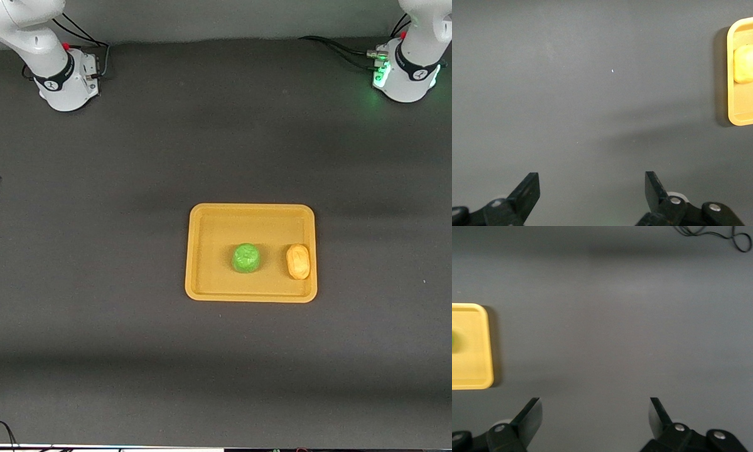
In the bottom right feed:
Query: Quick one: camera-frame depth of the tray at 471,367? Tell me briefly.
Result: The tray at 471,367 is at a depth of 57.7 centimetres.
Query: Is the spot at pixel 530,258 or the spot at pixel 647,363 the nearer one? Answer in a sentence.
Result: In the comparison between the spot at pixel 530,258 and the spot at pixel 647,363, the closer to the camera is the spot at pixel 530,258.
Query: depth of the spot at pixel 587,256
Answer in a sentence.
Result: The camera sees the spot at pixel 587,256 at a depth of 54.7 centimetres.
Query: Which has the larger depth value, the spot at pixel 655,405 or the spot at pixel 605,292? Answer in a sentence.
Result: Given the spot at pixel 655,405 and the spot at pixel 605,292, the farther one from the lens is the spot at pixel 605,292.
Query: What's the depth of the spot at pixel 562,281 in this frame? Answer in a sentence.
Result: Judging by eye, the spot at pixel 562,281 is 55.4 centimetres from the camera.
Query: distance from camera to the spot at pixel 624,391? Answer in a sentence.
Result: The distance between the lens and the spot at pixel 624,391 is 63.3 centimetres.
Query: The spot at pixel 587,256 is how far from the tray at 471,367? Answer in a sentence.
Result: The direct distance between the tray at 471,367 and the spot at pixel 587,256 works out to 50.8 centimetres.
